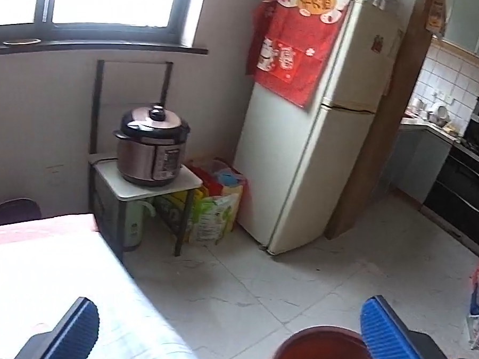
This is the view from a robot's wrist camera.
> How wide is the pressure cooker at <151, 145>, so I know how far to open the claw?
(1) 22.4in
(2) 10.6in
(2) 10.6in
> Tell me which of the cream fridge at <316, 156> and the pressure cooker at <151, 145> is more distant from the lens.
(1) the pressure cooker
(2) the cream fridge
(2) the cream fridge
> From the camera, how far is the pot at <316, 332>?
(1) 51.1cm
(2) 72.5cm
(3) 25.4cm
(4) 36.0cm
(1) 51.1cm
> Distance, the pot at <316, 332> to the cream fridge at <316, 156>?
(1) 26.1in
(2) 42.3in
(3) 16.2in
(2) 42.3in
